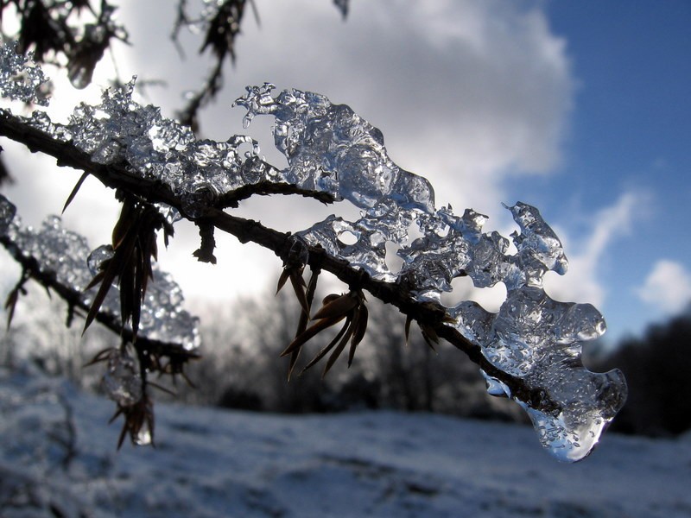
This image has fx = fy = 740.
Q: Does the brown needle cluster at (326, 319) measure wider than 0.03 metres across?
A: No.
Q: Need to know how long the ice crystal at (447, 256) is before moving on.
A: 0.07 metres.
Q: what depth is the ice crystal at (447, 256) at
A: 0.11 metres.
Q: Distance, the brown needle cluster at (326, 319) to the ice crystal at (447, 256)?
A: 0.02 metres.
